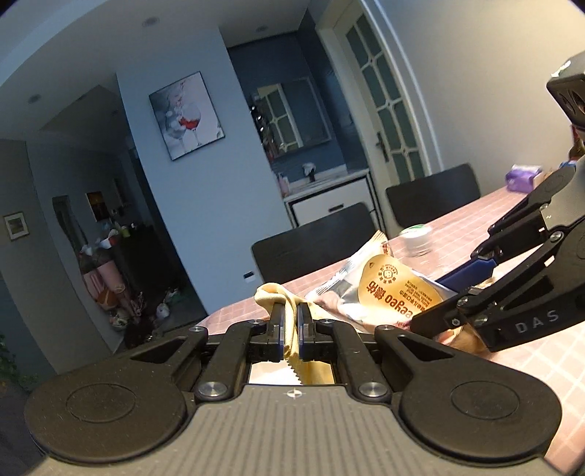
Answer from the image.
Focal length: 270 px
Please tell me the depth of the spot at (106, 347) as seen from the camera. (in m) It's 1.983 metres away.
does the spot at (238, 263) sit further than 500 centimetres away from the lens no
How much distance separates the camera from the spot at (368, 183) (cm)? 216.4 centimetres, roughly.
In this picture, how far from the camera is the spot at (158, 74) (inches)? 62.8 inches or so.
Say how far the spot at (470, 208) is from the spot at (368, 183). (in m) Around 1.404 metres, point to point.
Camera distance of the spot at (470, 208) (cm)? Somewhere near 81.1 centimetres.
